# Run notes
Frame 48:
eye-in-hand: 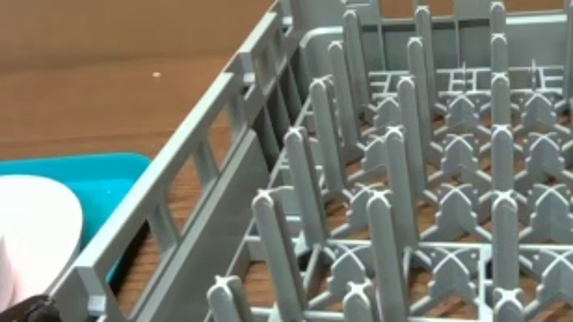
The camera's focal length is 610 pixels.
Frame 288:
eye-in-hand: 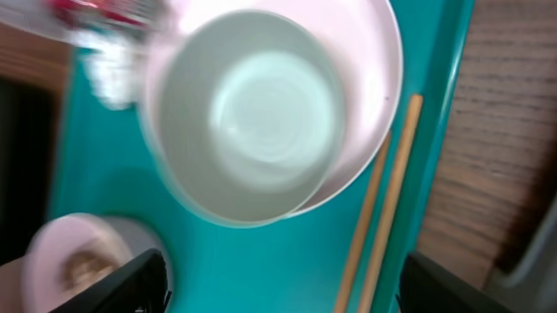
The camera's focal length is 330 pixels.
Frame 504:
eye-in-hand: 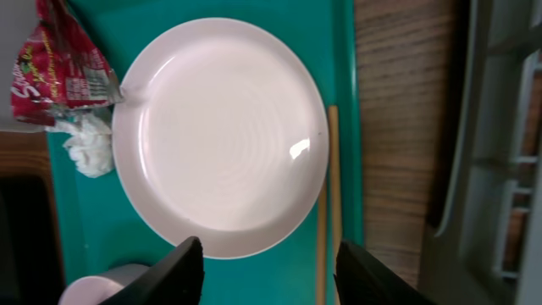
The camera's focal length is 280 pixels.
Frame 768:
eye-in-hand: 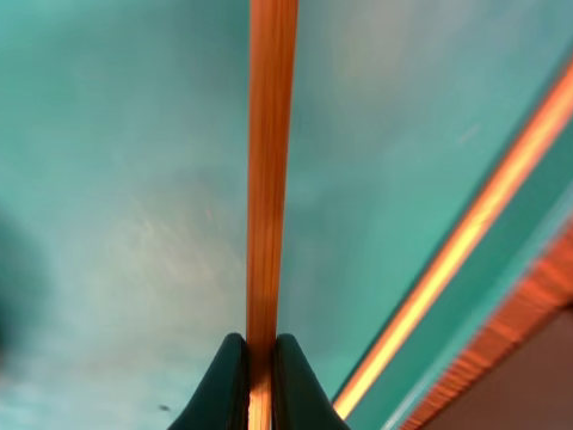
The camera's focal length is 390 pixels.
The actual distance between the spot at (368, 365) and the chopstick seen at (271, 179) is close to 12 centimetres.
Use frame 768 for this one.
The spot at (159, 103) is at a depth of 13 centimetres.
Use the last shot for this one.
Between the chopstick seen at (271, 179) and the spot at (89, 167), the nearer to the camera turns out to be the chopstick seen at (271, 179).
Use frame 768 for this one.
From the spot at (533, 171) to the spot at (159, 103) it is 13 centimetres.
